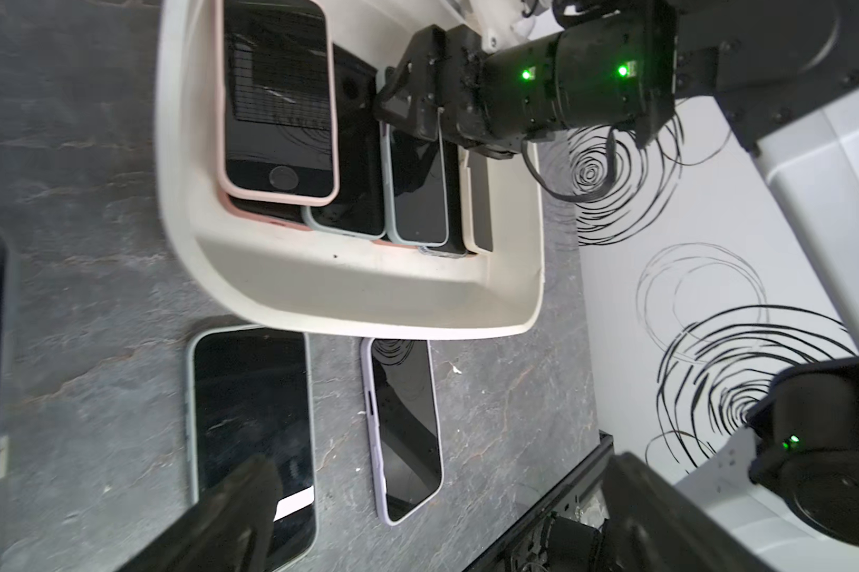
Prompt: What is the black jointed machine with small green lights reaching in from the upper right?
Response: A robot arm

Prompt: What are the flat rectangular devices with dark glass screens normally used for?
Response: Calling and messaging

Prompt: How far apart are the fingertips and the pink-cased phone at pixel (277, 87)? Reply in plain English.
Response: From the end effector fingertips to the pink-cased phone at pixel (277, 87) it is 0.250m.

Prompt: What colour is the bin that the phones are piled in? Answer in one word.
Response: White

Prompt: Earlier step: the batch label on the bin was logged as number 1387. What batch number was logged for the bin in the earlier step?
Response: 1387

